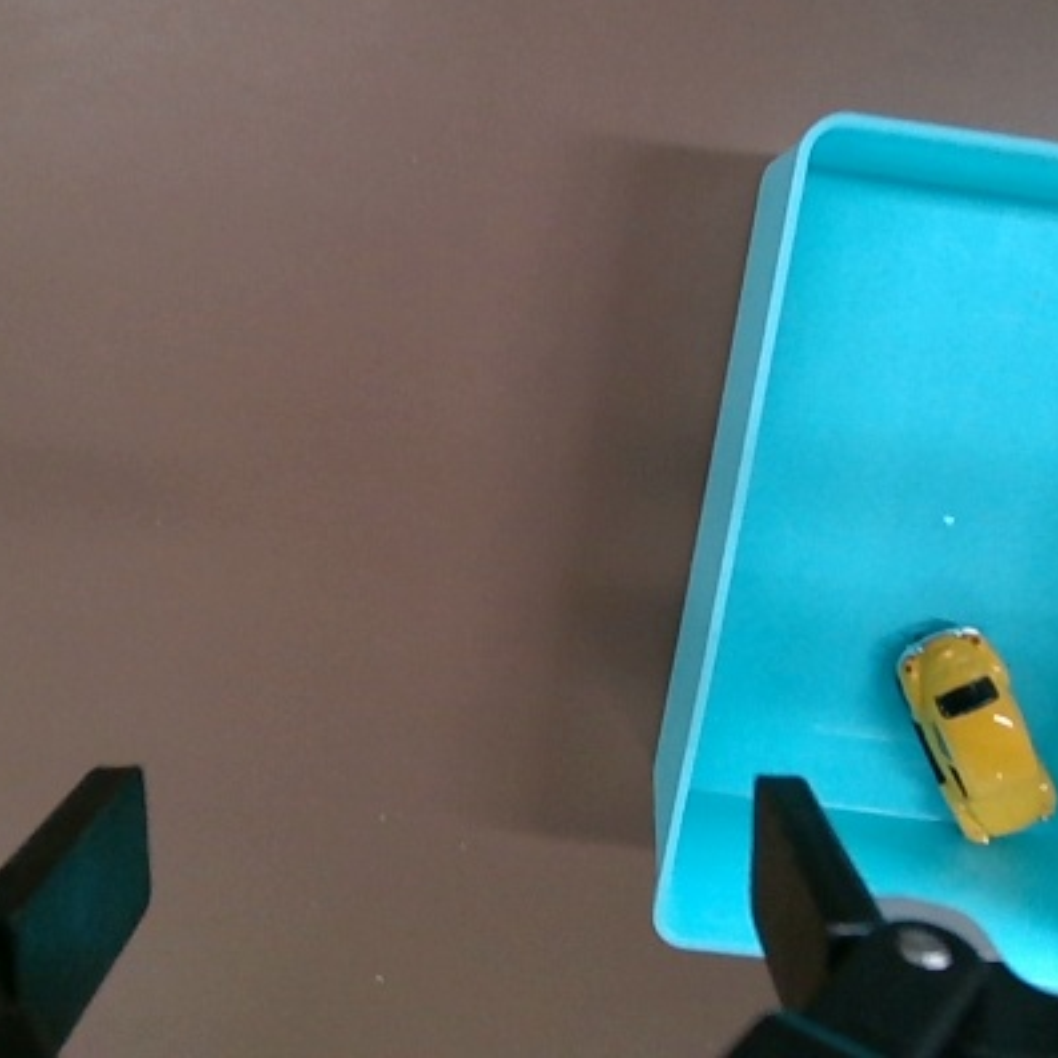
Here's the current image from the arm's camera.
Let's figure out how wide the car near 974,728 is.
4.5 centimetres

Give me a length estimate for the car near 974,728.
10.0 centimetres

what is distance of the car near 974,728 to the camera
45.7 centimetres

